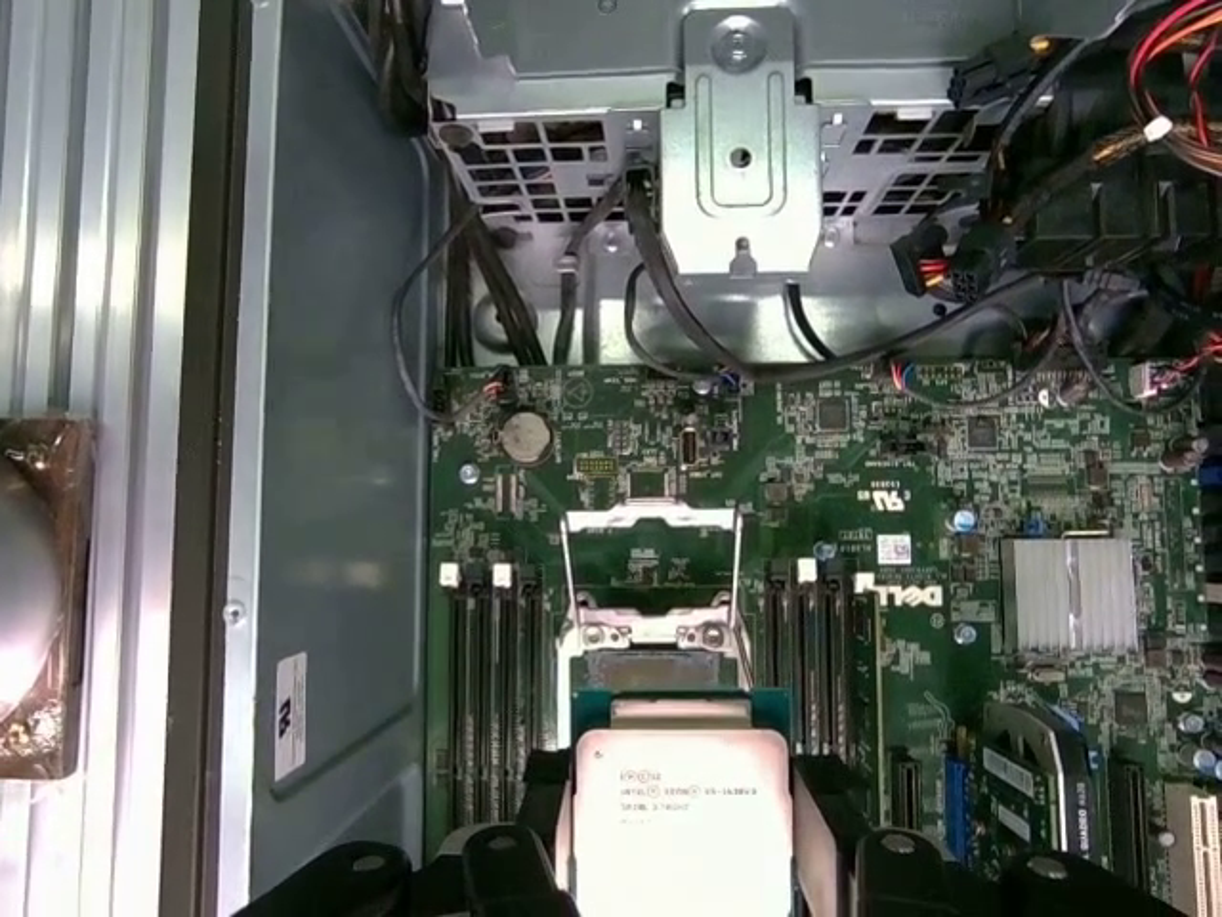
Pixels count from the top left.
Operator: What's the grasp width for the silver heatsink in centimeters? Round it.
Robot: 5
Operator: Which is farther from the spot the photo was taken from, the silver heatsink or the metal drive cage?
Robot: silver heatsink
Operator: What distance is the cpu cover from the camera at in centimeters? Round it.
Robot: 29
